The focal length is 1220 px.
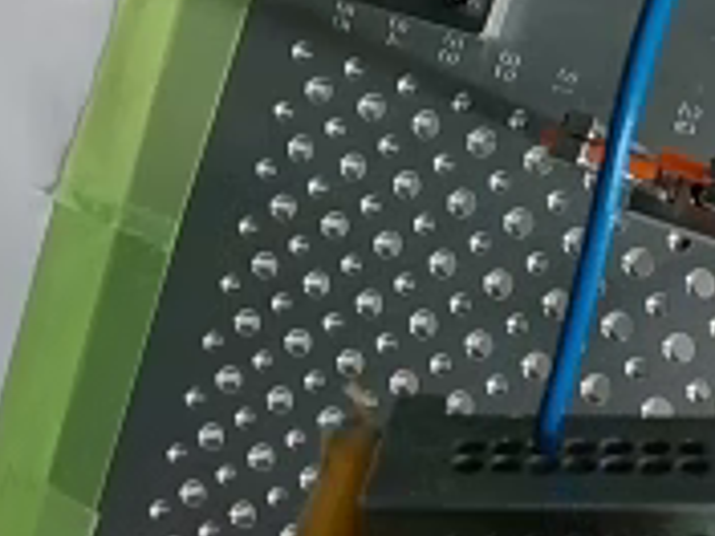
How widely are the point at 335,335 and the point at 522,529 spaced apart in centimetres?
28.1

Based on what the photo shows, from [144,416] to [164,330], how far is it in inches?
1.17

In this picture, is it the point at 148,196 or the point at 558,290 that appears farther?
the point at 148,196

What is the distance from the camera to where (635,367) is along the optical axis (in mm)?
357

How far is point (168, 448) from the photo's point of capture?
425mm

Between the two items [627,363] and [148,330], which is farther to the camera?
[148,330]

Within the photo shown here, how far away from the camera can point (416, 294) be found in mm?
387

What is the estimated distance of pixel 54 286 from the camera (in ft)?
1.470

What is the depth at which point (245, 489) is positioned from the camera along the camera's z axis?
41.1cm

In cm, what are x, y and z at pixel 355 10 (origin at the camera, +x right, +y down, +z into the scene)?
(0.0, -8.3, 40.1)

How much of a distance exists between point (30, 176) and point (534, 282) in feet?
0.624

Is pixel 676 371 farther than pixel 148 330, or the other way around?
pixel 148 330

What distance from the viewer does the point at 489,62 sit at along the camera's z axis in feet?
1.244

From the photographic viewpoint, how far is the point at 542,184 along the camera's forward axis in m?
0.370

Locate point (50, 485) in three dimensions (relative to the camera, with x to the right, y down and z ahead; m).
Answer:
(-0.104, 0.075, 0.445)

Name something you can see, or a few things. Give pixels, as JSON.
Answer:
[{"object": "blue cable", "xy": [652, 42]}, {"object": "orange-tipped clip", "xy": [680, 172]}, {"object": "dark connector", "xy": [582, 485]}]

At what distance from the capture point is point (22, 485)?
450mm

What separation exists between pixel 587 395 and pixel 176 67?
0.180 metres
